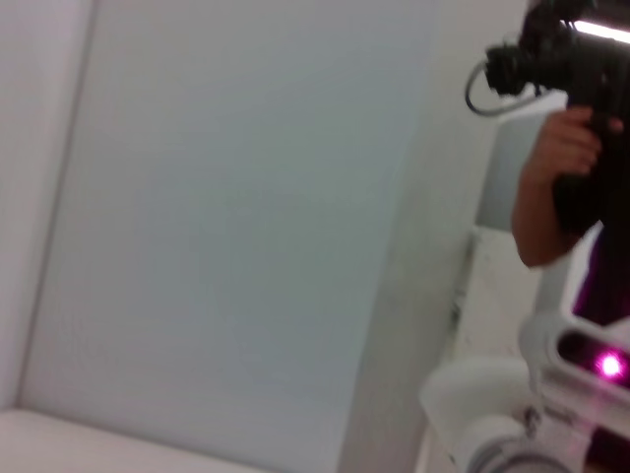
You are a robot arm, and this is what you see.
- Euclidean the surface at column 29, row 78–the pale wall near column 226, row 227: 9.9 inches.
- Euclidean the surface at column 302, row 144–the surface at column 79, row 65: 10.4 inches.
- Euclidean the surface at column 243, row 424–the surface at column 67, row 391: 8.4 inches.
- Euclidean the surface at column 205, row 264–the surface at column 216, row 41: 9.9 inches.
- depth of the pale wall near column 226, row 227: 27.4 inches.
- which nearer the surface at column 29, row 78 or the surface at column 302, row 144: The surface at column 29, row 78.
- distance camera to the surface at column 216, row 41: 26.5 inches.
